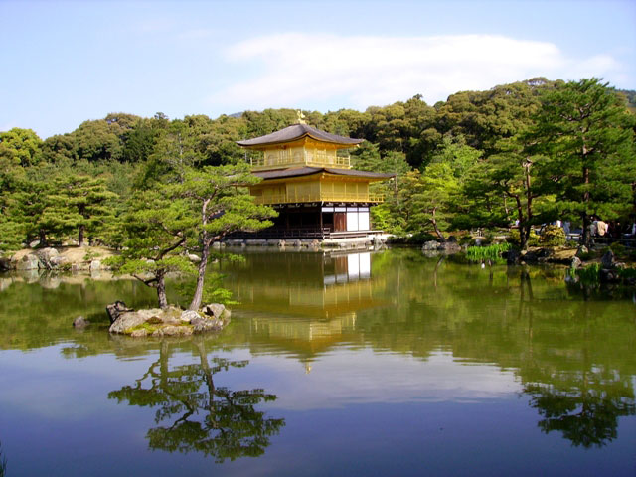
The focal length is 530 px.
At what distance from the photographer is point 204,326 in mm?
8938

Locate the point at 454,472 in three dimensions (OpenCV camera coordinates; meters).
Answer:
(1.08, 1.85, 4.19)

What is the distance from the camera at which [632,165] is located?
1536 centimetres

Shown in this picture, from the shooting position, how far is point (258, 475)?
4.27 m

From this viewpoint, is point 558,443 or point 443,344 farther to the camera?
point 443,344

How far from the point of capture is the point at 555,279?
13609 mm

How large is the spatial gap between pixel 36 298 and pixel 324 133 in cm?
2346

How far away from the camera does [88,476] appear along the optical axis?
14.2 feet

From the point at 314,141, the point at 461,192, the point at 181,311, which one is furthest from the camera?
the point at 314,141

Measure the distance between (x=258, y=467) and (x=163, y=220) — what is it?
18.7 feet

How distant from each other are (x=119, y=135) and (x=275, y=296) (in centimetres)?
5631

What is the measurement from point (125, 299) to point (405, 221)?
19252 millimetres

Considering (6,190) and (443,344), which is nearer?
(443,344)

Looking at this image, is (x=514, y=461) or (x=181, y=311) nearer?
(x=514, y=461)

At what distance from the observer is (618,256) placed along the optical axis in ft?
47.6

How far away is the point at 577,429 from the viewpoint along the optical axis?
15.8ft

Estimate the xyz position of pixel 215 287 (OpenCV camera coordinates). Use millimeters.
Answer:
(-2051, 981, 10570)

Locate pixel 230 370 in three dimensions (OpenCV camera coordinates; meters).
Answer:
(-1.14, 1.71, 6.87)

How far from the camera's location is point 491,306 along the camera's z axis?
34.0 feet

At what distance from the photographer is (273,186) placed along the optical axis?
3158 centimetres

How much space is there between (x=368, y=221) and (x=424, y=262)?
13.1 meters

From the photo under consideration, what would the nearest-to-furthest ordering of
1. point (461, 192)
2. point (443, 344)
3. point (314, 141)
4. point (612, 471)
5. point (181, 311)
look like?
point (612, 471) < point (443, 344) < point (181, 311) < point (461, 192) < point (314, 141)

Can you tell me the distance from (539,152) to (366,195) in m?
15.1
